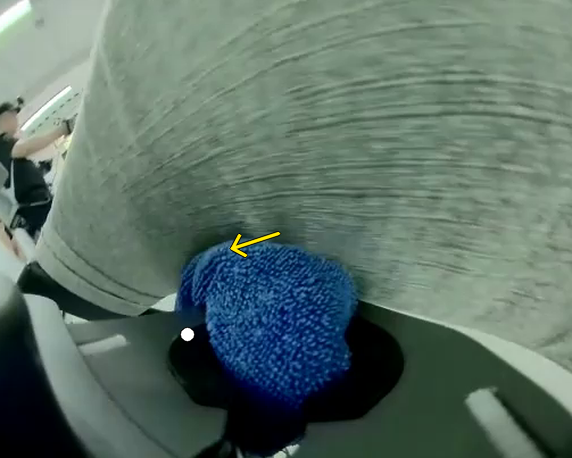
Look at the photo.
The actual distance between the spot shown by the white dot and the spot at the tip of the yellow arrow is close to 0.046 m.
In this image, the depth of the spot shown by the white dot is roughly 0.065 m.
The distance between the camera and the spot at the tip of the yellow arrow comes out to 0.086 m.
